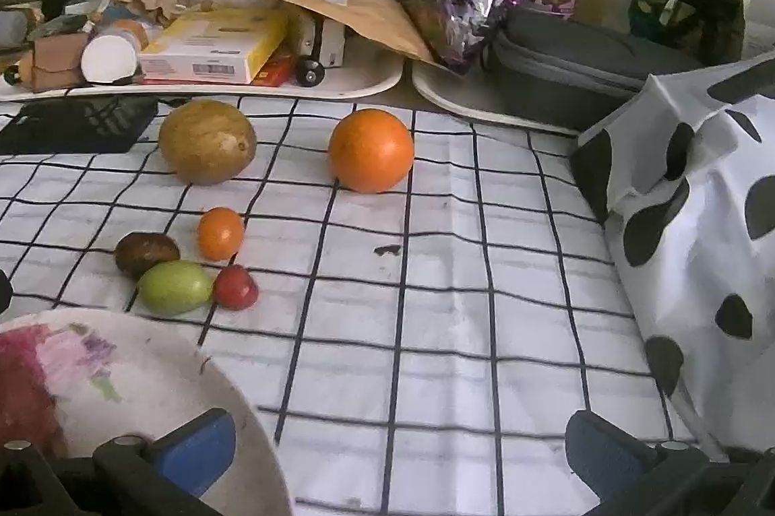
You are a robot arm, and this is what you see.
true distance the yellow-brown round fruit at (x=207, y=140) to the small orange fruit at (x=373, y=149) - 9.8 cm
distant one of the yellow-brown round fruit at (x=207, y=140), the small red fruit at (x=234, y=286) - The yellow-brown round fruit
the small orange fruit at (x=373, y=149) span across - 5.1 cm
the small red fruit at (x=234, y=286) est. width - 2.1 cm
